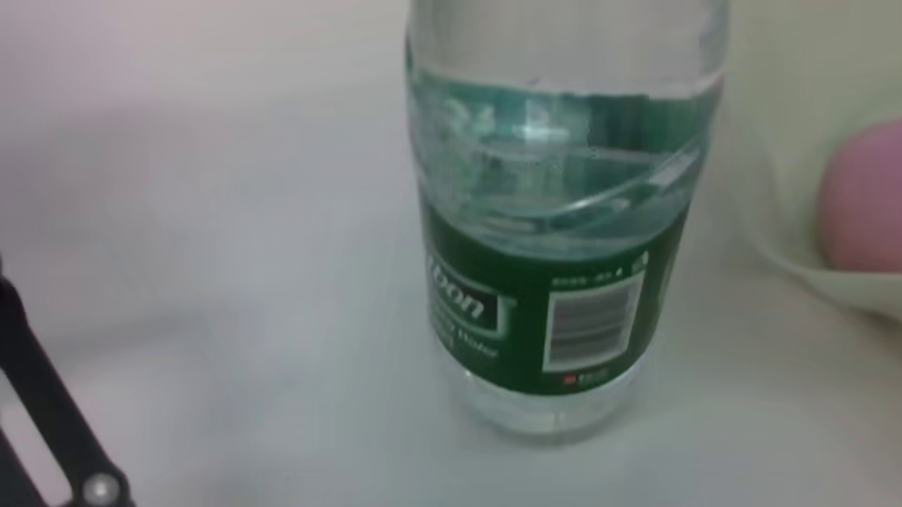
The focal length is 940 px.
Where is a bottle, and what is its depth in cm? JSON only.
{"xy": [564, 113], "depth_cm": 15.9}
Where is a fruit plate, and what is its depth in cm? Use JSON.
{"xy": [823, 69], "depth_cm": 31.3}
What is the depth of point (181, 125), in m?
0.305
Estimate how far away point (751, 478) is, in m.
0.247
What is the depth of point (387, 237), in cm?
28.4
